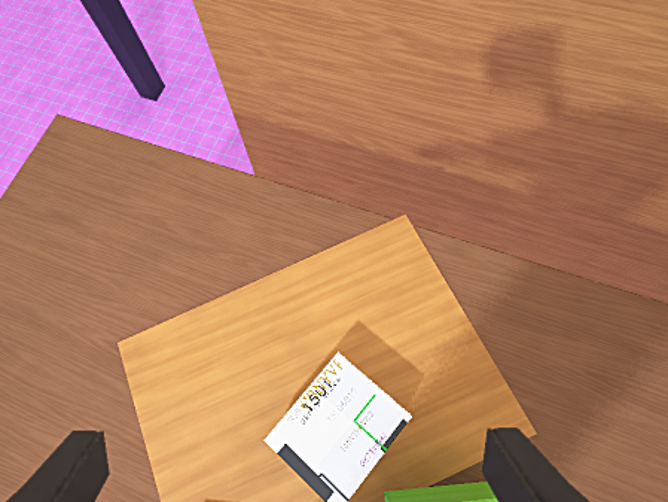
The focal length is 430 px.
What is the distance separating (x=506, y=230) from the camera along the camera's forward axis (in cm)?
100.9

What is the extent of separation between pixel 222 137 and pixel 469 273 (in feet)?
4.15

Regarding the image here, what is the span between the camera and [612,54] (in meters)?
0.55

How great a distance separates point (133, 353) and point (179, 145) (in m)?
1.25

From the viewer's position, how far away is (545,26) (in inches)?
21.54

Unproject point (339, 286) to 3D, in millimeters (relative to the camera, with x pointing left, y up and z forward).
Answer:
(-4, -34, 405)

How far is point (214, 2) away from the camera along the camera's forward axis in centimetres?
67.5

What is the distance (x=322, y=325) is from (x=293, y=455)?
4.64 inches

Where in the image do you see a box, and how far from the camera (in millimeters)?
(338, 431), 310 millimeters

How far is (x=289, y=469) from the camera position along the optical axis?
0.35 m

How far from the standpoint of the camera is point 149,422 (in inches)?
14.32

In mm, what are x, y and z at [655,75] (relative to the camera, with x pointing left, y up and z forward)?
(-383, 210, 562)

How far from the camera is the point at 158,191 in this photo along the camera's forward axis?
447 millimetres

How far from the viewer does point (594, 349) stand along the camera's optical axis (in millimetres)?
387

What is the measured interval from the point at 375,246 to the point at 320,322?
9.0 centimetres
